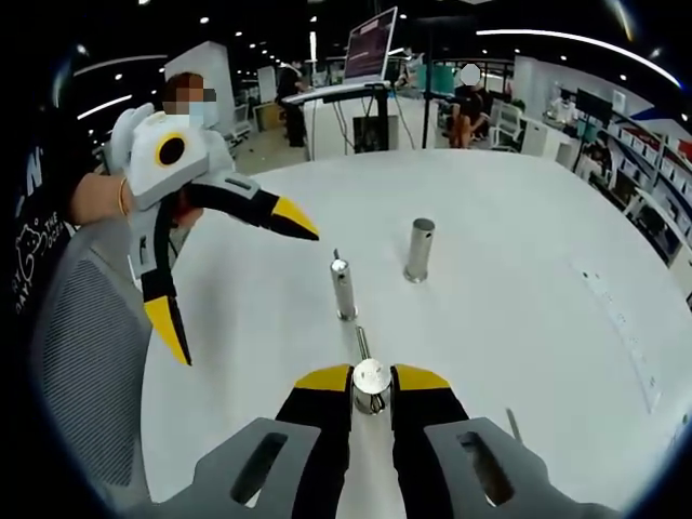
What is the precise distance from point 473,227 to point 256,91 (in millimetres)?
5148

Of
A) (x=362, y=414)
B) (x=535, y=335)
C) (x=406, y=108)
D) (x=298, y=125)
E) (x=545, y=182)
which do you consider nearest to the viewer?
(x=362, y=414)

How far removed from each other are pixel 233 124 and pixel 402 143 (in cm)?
307.3

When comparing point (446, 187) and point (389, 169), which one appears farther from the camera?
point (389, 169)

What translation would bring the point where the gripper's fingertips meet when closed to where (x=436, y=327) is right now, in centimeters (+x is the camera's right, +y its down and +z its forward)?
(6.4, -0.6, 6.5)

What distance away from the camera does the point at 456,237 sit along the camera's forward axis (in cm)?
27.6

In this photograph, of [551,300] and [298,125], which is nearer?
[551,300]

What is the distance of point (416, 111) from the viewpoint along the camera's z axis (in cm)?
162.8

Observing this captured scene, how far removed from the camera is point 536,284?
8.36 inches

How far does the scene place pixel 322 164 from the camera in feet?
1.555

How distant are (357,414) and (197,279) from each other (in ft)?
0.827

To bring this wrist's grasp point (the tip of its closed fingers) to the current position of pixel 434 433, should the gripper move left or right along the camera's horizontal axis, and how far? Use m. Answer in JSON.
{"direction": "right", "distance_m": 0.017}

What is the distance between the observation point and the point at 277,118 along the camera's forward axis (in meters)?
3.711

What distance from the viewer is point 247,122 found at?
122.16 inches

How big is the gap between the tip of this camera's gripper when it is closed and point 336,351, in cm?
6.0

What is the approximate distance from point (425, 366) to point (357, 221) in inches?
8.14

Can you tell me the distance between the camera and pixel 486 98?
63.11 inches

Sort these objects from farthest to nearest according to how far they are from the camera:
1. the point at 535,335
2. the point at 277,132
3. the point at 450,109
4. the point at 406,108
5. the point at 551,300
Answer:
the point at 277,132 → the point at 450,109 → the point at 406,108 → the point at 551,300 → the point at 535,335

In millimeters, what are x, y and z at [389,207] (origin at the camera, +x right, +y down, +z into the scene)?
(44, -85, 331)

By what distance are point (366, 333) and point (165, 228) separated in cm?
18.7

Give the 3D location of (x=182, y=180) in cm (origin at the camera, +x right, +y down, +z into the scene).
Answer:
(-14.4, -6.9, 13.5)

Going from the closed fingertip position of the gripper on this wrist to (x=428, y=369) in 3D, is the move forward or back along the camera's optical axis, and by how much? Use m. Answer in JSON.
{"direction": "forward", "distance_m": 0.040}

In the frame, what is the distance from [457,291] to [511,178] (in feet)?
1.298

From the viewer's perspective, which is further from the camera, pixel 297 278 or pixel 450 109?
pixel 450 109

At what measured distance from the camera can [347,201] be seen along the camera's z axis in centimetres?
34.8

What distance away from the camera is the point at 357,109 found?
1.630 meters

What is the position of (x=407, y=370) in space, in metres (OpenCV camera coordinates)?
(0.023, 0.052, 0.103)
